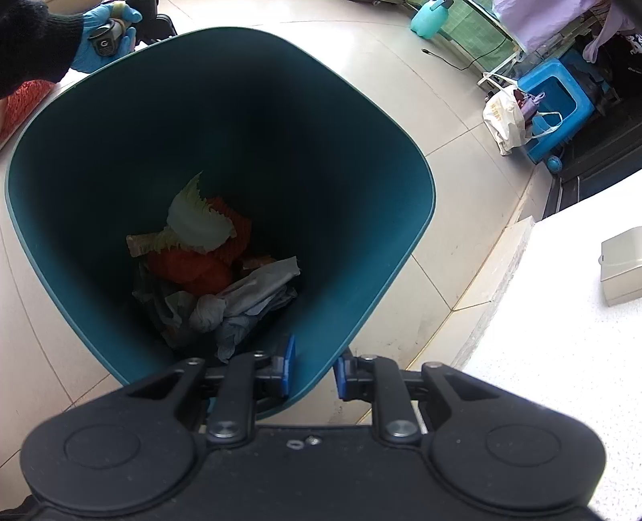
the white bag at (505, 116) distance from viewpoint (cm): 76.1
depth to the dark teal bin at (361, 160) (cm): 21.7
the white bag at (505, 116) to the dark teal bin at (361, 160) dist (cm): 94.9
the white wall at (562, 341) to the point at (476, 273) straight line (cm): 35.8
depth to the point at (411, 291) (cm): 51.0
